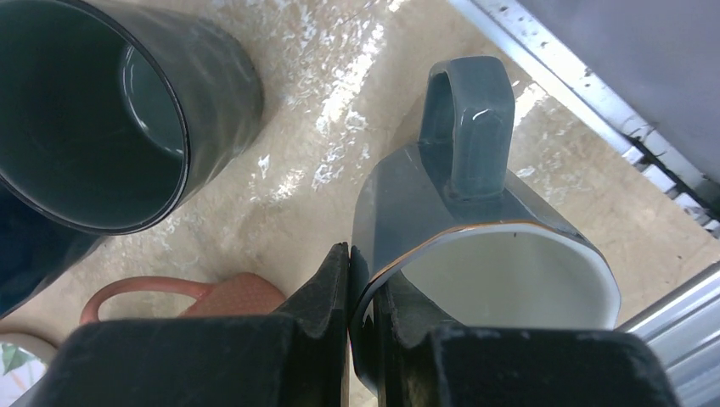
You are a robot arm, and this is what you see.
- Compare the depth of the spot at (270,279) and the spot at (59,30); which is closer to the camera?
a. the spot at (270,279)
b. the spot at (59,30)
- b
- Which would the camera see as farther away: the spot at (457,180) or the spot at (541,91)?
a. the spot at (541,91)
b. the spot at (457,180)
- a
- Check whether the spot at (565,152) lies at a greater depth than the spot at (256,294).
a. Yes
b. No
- b
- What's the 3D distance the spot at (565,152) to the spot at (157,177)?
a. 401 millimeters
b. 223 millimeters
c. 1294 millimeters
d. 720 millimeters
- b
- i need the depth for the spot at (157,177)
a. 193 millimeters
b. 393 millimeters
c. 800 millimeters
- a
